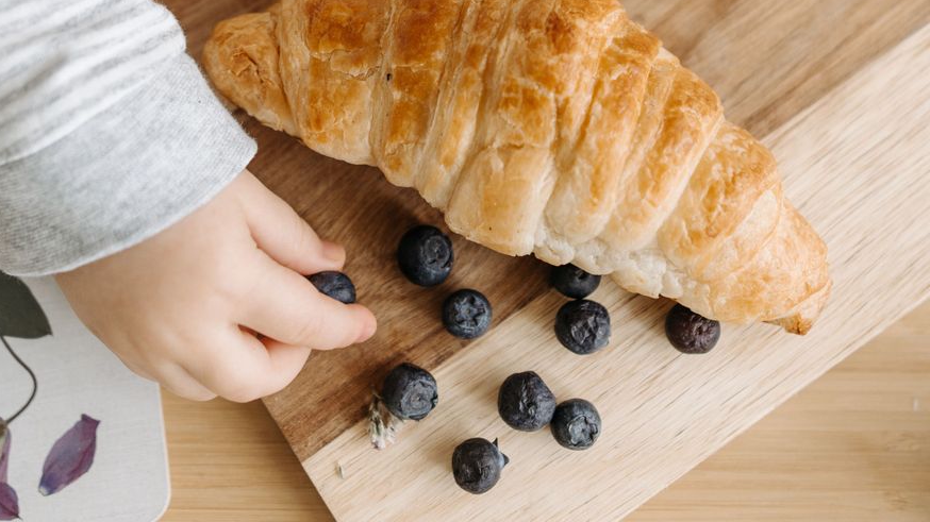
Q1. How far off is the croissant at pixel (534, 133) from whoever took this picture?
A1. 283 mm

